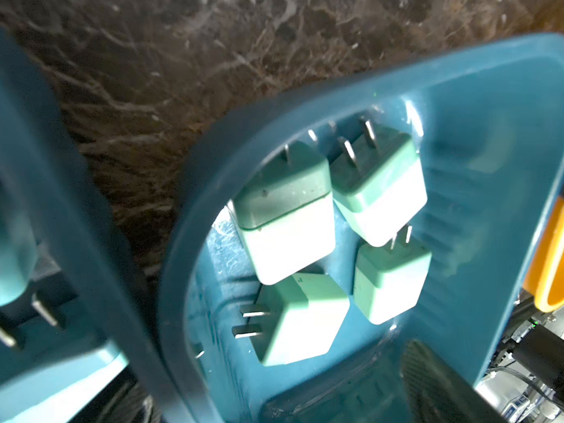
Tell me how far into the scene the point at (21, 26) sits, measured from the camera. 7.5 cm or so.
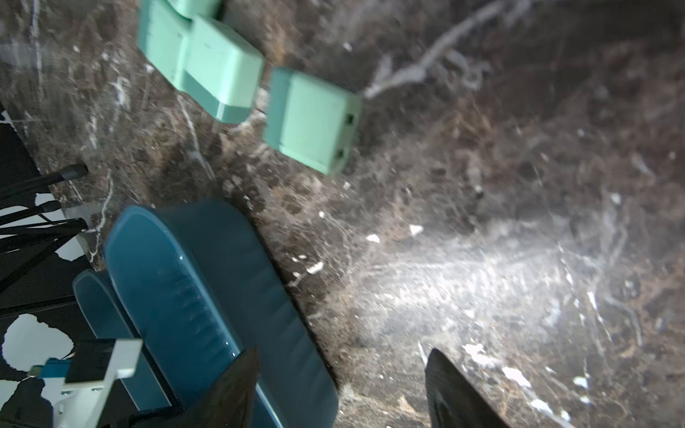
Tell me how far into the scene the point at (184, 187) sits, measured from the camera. 24.6 cm or so.
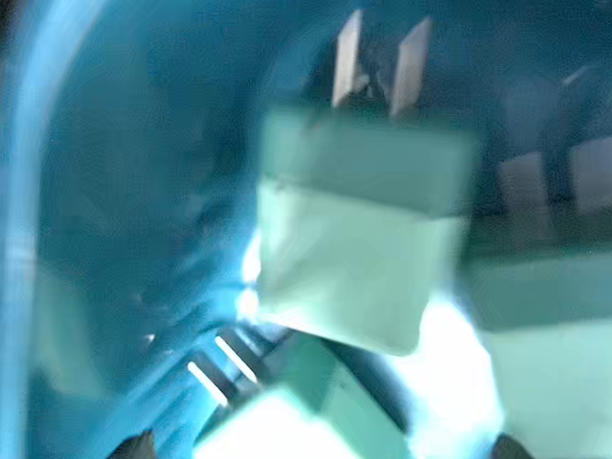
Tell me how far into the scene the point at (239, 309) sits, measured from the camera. 14.1 cm or so.
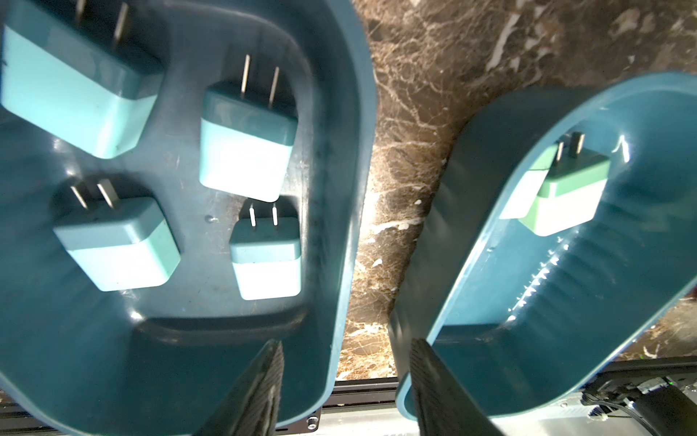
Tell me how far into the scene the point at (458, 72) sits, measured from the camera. 13.7 cm or so.
